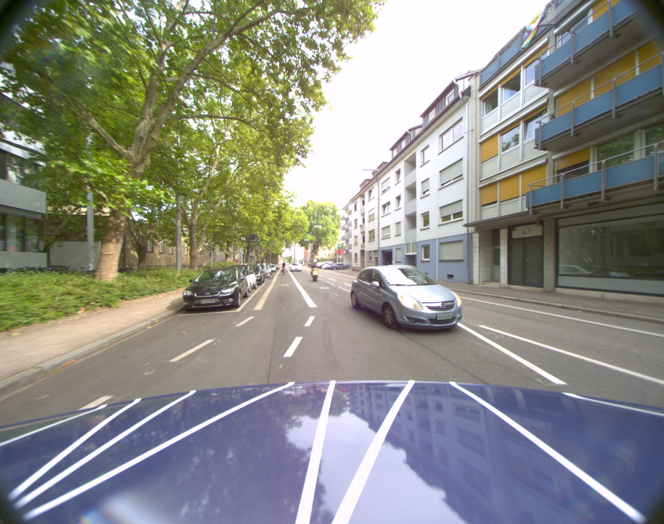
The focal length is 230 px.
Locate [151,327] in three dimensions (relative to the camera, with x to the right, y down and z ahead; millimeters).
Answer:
(-4949, 1710, 6359)

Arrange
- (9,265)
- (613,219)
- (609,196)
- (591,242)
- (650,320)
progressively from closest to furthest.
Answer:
(650,320) → (609,196) → (613,219) → (591,242) → (9,265)

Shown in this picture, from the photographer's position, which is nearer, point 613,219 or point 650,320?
point 650,320

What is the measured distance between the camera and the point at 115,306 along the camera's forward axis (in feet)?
25.6

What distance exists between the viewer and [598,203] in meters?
8.06

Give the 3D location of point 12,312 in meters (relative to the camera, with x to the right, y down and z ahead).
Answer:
(-7.00, 1.03, 5.08)

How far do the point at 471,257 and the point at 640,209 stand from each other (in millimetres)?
7344

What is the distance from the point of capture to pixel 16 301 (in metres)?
5.53

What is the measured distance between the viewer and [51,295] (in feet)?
20.8

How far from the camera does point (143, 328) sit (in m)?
6.15

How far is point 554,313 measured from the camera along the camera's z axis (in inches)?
311

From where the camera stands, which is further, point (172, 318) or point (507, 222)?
point (507, 222)

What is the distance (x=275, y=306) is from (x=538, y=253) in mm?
12437

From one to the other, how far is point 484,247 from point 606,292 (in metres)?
6.03

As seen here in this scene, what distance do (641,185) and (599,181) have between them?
1.04 m

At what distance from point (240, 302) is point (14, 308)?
16.5 feet

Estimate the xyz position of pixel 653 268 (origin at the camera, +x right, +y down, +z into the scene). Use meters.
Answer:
(16.02, 0.20, 11.68)

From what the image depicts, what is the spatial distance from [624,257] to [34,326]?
21.8 metres

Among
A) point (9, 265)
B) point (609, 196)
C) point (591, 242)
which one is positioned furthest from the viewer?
point (9, 265)

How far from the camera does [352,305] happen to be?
805 centimetres

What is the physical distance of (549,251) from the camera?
10558 mm

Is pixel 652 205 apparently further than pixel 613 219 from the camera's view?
No

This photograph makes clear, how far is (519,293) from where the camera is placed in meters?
11.5
